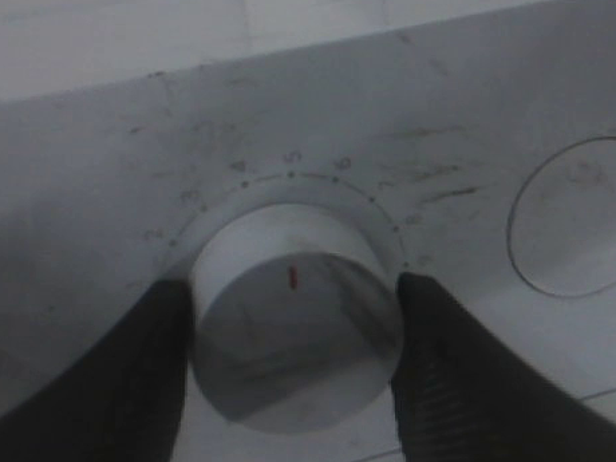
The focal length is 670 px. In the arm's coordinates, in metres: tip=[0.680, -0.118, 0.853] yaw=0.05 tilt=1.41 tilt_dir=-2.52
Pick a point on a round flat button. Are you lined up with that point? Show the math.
Round flat button: pixel (588, 217)
Spot straight below the gripper: (287, 323)
Gap right in the picture ~ -0.010 m (measured in the arm's xy plane; from this camera angle, the point appears right of the landing spot)
Gap up in the picture ~ 0.000 m
Picture right, in the arm's axes = (cos(yaw), sin(yaw)) = (cos(0.05), sin(0.05)) = (0.999, 0.050)
Picture up, in the arm's axes = (-sin(yaw), cos(yaw)) = (-0.050, 0.999)
Move = gap right * picture right + gap up * picture up = -0.010 * (0.999, 0.050) + 0.000 * (-0.050, 0.999) = (-0.010, -0.001) m
New position = tip + move = (0.680, -0.118) + (-0.010, -0.001) = (0.670, -0.119) m
Length of the move = sqrt((-0.010)**2 + (-0.001)**2) = 0.010 m
Lined up (within 0.02 m)? 0.010 < 0.02, so yes
